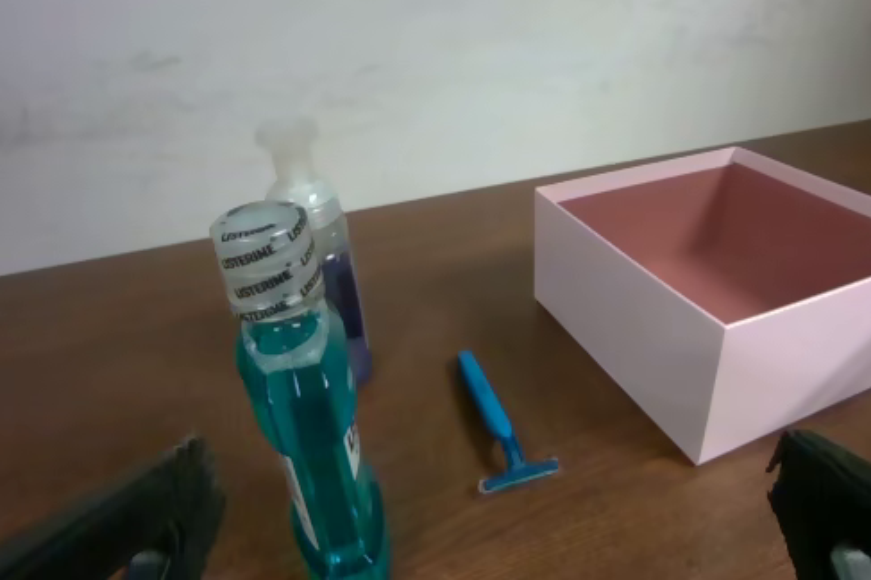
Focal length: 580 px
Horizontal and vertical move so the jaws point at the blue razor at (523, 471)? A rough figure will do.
right 11 mm, down 164 mm
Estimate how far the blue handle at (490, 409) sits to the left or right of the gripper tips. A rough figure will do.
left 6 mm
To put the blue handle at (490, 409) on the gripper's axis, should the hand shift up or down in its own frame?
down
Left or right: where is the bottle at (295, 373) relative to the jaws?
left
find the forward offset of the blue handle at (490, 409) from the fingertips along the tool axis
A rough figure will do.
around 189 mm
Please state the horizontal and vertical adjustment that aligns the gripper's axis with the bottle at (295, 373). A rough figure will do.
left 67 mm, down 45 mm
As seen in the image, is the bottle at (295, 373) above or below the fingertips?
above
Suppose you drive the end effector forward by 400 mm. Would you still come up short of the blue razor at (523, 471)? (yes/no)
no
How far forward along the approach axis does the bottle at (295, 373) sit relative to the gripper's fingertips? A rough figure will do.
around 82 mm
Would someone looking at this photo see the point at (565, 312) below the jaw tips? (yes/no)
no
